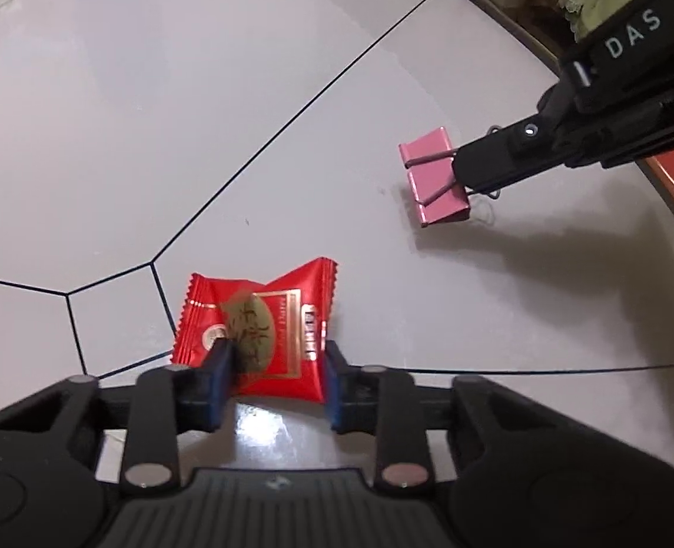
How far back from the lens is the spot at pixel x=392, y=267? Reply in plain English.
In this image, the depth of the spot at pixel x=392, y=267 is roughly 8.0 inches.
How far back from the lens is the spot at pixel x=48, y=94? Reply in plain English.
In this image, the depth of the spot at pixel x=48, y=94 is roughly 9.0 inches.
How far back from the lens is the spot at pixel x=100, y=106? Reply in plain English.
In this image, the depth of the spot at pixel x=100, y=106 is roughly 9.0 inches.
How far back from the lens is the spot at pixel x=593, y=406? Reply in plain English.
In this image, the depth of the spot at pixel x=593, y=406 is roughly 7.3 inches.
